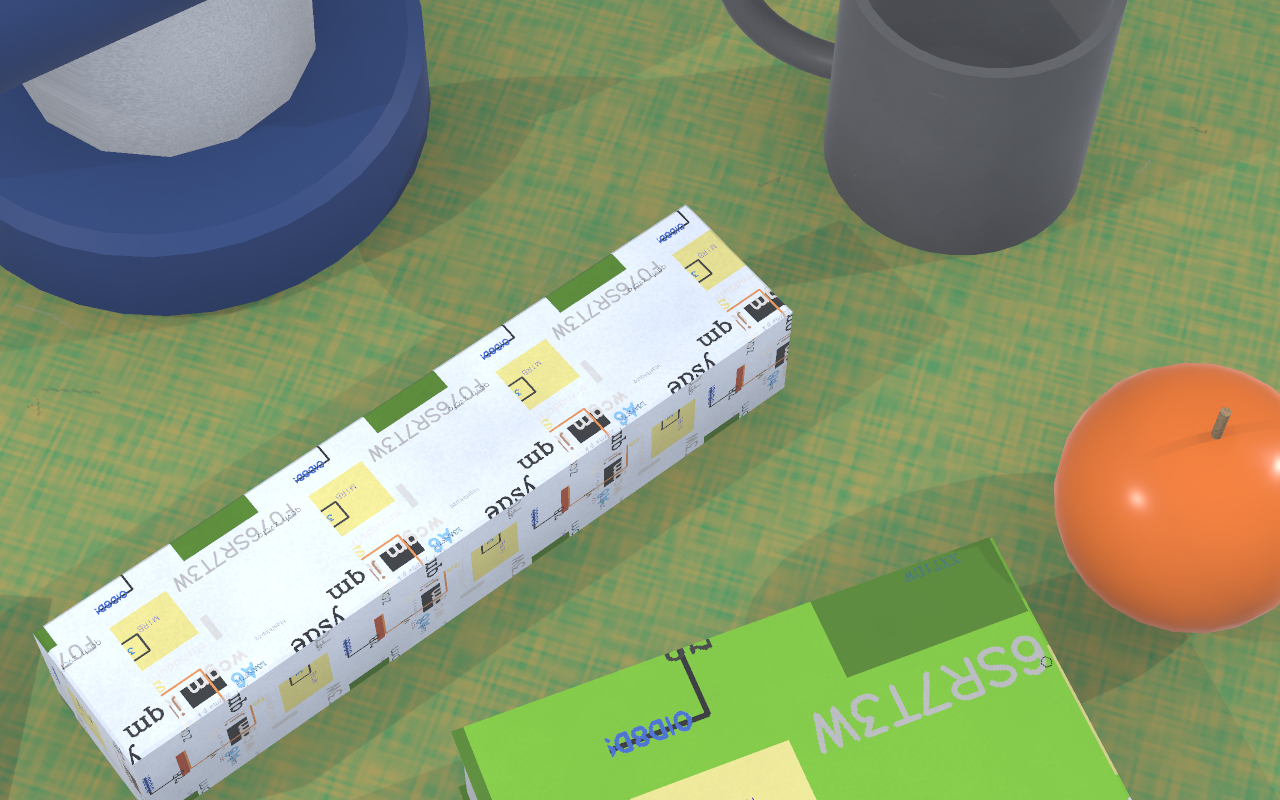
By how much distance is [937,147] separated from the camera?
2.104 ft

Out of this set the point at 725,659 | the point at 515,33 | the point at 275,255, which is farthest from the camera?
the point at 515,33

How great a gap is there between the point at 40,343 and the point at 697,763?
21.5 cm

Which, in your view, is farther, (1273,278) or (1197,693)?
(1273,278)

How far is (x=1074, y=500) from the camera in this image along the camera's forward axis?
59.6 centimetres

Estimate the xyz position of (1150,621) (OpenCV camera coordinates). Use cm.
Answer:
(12.0, 5.2, 60.0)

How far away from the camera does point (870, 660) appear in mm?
581

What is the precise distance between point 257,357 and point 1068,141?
0.705 ft

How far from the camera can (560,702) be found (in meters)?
0.575

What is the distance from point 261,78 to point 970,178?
181 millimetres

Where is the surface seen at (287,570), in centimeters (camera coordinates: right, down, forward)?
(-8.1, 3.9, 58.7)

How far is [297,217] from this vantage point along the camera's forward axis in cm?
64.5

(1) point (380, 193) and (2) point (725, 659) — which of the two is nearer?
(2) point (725, 659)

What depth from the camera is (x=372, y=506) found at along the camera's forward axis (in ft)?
1.955

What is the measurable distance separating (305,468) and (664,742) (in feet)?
0.354

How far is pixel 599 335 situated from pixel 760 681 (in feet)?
0.319

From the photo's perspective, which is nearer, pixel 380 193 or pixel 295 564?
pixel 295 564

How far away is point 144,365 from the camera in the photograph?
2.161ft

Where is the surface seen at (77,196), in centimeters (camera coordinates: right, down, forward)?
(-14.1, -5.1, 64.3)

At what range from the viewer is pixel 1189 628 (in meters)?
0.598

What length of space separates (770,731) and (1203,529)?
0.108 meters

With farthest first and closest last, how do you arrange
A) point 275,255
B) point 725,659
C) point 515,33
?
point 515,33 > point 275,255 > point 725,659

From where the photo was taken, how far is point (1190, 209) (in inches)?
27.06
